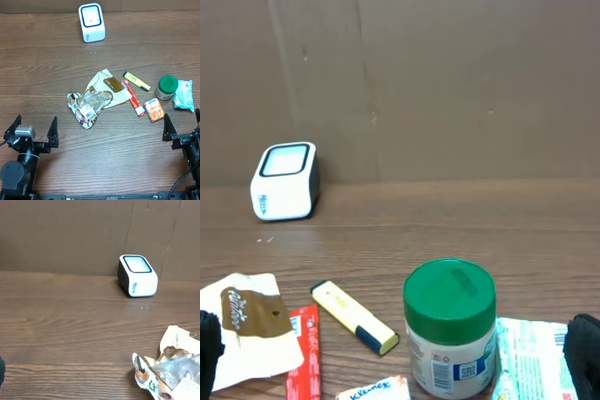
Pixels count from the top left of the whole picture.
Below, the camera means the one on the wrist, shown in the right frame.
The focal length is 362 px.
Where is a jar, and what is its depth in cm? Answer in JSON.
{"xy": [450, 328], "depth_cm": 22.7}
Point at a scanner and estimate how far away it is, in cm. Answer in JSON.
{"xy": [284, 180], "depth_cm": 53.2}
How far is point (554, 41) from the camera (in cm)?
50.8
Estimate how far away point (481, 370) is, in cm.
24.7
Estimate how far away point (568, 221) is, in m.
0.470
